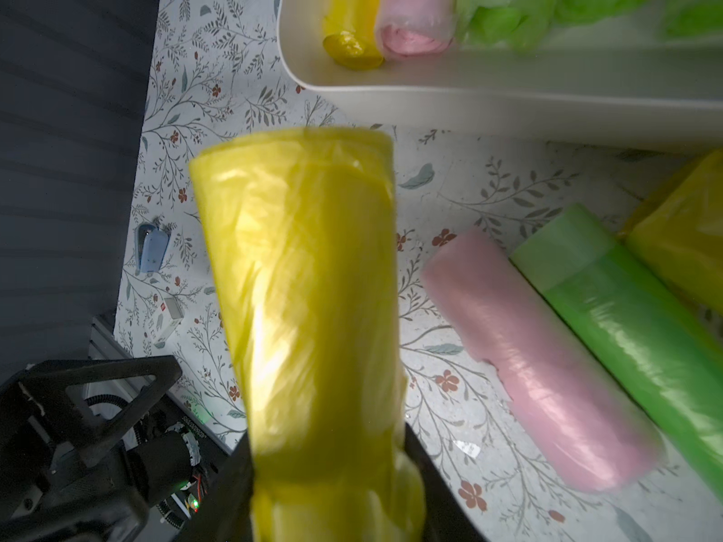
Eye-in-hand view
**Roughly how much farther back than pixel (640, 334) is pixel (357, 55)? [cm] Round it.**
Roughly 7 centimetres.

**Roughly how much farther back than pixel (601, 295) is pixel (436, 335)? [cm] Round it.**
Roughly 7 centimetres.

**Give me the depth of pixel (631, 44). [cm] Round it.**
Pixel (631, 44) sits about 18 centimetres away.

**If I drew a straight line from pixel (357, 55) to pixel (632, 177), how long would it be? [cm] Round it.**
~19 centimetres

